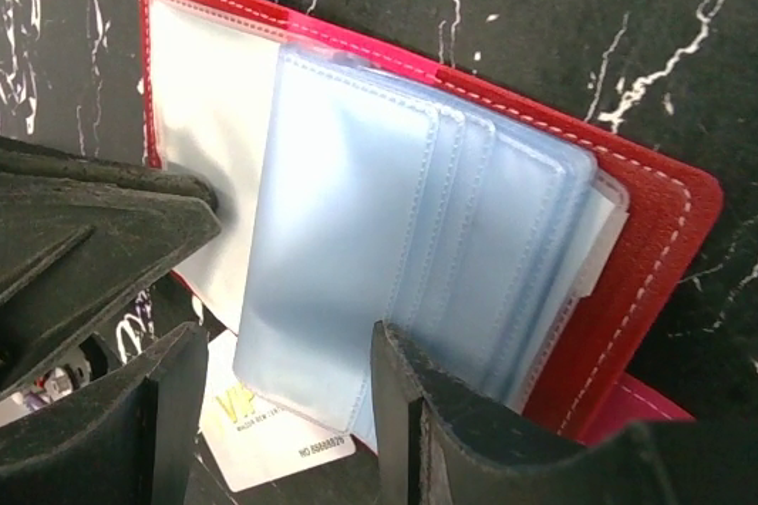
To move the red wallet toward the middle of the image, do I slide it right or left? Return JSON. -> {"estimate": "left"}
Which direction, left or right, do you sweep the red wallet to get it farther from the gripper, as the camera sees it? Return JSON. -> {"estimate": "right"}
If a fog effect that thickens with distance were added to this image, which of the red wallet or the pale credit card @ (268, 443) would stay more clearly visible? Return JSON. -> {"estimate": "the red wallet"}
